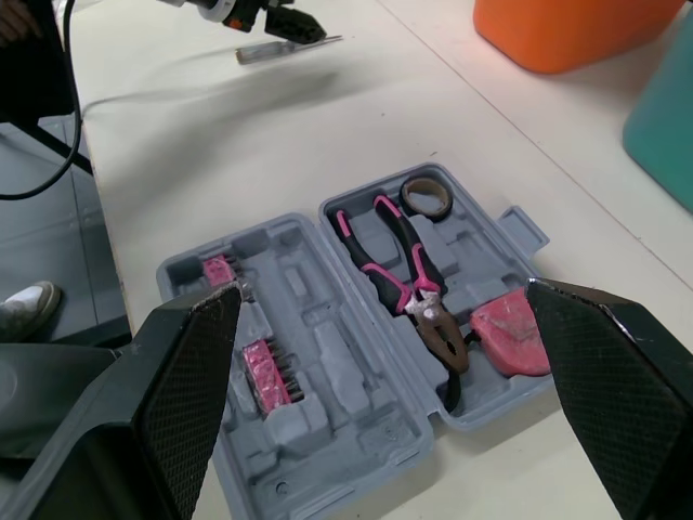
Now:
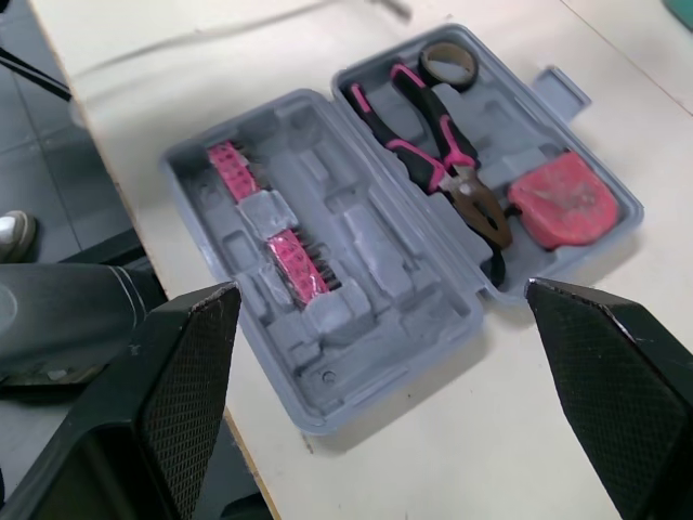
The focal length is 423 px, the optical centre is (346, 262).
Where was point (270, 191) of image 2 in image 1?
[251, 303]
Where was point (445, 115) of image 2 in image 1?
[417, 243]
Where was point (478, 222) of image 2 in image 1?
[437, 346]
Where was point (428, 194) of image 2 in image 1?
[394, 316]
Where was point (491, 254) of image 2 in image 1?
[447, 378]
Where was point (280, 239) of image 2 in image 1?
[254, 349]
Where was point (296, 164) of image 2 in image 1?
[279, 278]
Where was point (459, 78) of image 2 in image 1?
[434, 210]
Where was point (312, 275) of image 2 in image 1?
[277, 386]
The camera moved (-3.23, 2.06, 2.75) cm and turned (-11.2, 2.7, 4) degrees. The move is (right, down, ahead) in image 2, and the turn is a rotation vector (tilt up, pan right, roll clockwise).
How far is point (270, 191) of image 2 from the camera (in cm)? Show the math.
Same point in image 1: (251, 303)
Lens distortion: small
Corrected for the turn = (251, 303) rotated by (11.2, -2.7, -4) degrees = (230, 227)
Parallax in x = 230 − 270 = -40 px
Pixels from centre = 230 − 346 = -116 px
Depth = (focal length × move right − pixels from centre × move ahead) / parallax = (423 × (-3.23) − (-116) × 2.75) / (-40) = (-1366.29 − (-319)) / (-40) = -1047.29 / (-40) = 26.2 cm
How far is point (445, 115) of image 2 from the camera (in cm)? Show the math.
Same point in image 1: (417, 243)
Lens distortion: small
Corrected for the turn = (417, 243) rotated by (11.2, -2.7, -4) degrees = (394, 154)
Parallax in x = 394 − 445 = -51 px
Pixels from centre = 394 − 346 = 48 px
Depth = (focal length × move right − pixels from centre × move ahead) / parallax = (423 × (-3.23) − 48 × 2.75) / (-51) = (-1366.29 − 132) / (-51) = -1498.29 / (-51) = 29.4 cm
